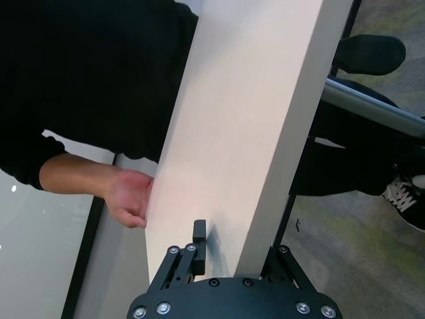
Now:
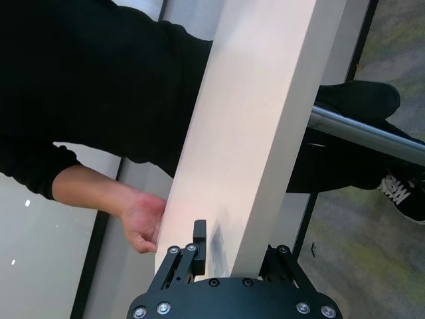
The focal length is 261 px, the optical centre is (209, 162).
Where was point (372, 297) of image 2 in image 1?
[348, 262]
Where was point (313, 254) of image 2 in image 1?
[297, 229]
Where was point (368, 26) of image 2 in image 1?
[354, 18]
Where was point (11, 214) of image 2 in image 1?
out of view
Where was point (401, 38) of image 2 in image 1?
[382, 30]
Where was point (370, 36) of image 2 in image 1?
[355, 27]
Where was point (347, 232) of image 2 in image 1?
[329, 208]
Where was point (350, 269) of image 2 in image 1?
[330, 240]
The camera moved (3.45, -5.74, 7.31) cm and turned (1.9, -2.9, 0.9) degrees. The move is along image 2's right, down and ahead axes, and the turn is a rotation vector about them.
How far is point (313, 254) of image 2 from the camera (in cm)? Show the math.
Same point in image 1: (297, 229)
Lens distortion: small
With the camera's turn undone = (297, 229) rotated by (-1.9, 2.9, -0.9) degrees = (314, 238)
Parallax in y = 238 - 254 = -16 px
Pixels from centre = 238 - 162 = 76 px
Depth = (focal length * move down - pixels from centre * move ahead) / parallax = (261 * (-5.74) - 76 * 7.31) / (-16) = (-1498.14 - 555.56) / (-16) = -2053.7 / (-16) = 128.4 cm
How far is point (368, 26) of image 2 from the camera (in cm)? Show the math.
Same point in image 1: (354, 18)
Lens distortion: small
With the camera's turn undone = (354, 18) rotated by (-1.9, 2.9, -0.9) degrees = (367, 23)
Parallax in y = 23 - 26 = -3 px, too small to triangulate
Depth by eye ~ 130.3 cm
